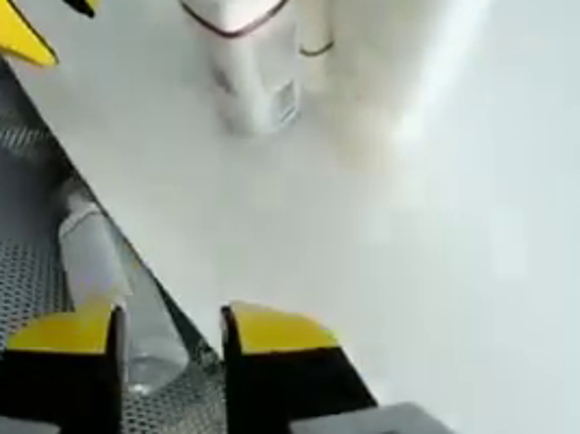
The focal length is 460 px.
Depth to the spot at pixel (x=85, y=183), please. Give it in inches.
7.7 in from the camera.

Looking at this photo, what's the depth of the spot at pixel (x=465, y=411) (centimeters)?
16.1 cm.

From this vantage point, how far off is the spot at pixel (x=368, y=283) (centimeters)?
It's about 17.5 cm away.

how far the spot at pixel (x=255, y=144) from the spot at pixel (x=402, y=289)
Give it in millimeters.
Approximately 86 mm.

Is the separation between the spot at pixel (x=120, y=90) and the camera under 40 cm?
yes

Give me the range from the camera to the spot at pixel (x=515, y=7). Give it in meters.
0.203 m, roughly.

